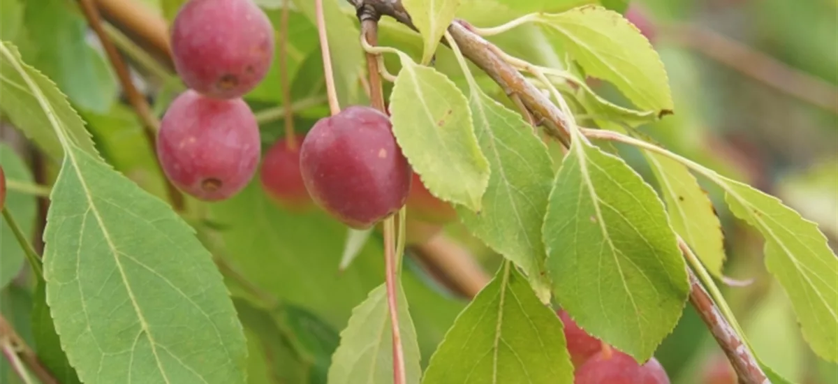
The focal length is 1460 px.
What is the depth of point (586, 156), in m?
0.292
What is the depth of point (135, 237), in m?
0.299
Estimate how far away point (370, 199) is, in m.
0.281
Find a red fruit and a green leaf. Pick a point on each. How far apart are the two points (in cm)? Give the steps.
Red fruit: pixel (355, 167), depth ≈ 28.1 cm
Green leaf: pixel (612, 253), depth ≈ 28.8 cm
Gap in the image plane ≈ 5.3 cm
Depth gap = 28.8 - 28.1 = 0.7 cm
Distance = sqrt(gap in the image plane^2 + depth gap^2) = sqrt(5.3^2 + 0.7^2) = 5.3 cm
